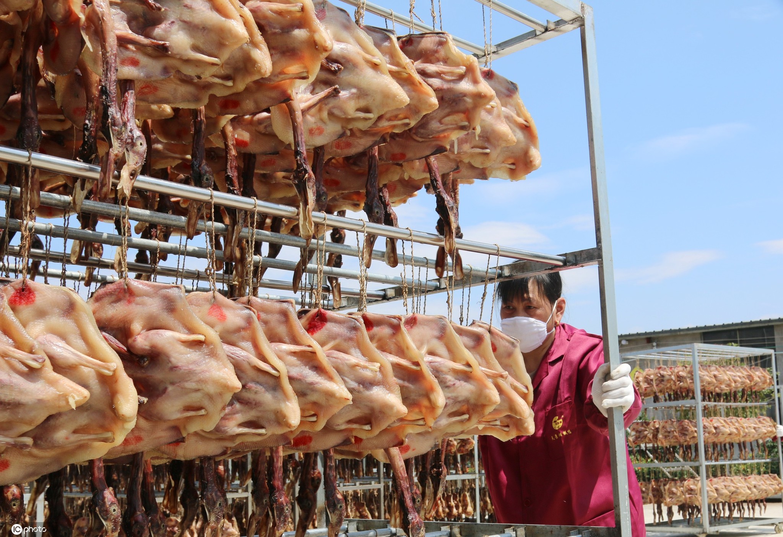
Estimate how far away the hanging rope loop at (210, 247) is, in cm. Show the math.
Edges: (209, 188), (211, 291)
True span ≈ 36.1 cm
Span in the image = √((211 − 209)² + (291 − 188)²) = 103 px
Focal length ≈ 770 px
Distance from the camera = focal length × true span ÷ span in the image = 770 × 36.1 ÷ 103 = 269.9 cm
